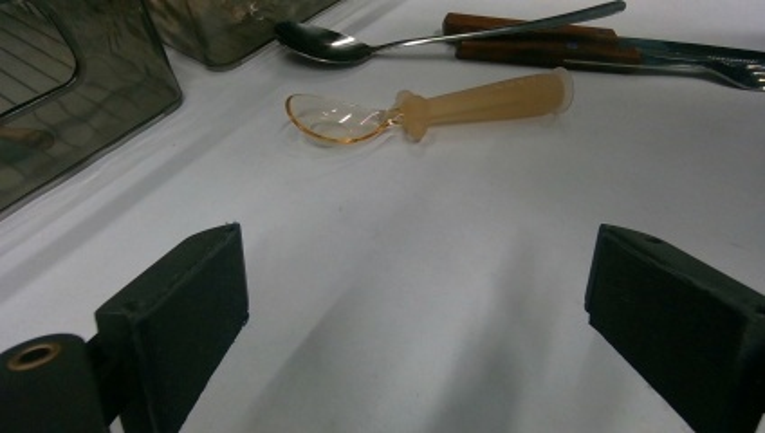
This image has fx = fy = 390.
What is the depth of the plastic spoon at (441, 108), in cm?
18.0
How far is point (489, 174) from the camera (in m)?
0.166
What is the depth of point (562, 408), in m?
0.112
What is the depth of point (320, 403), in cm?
11.0
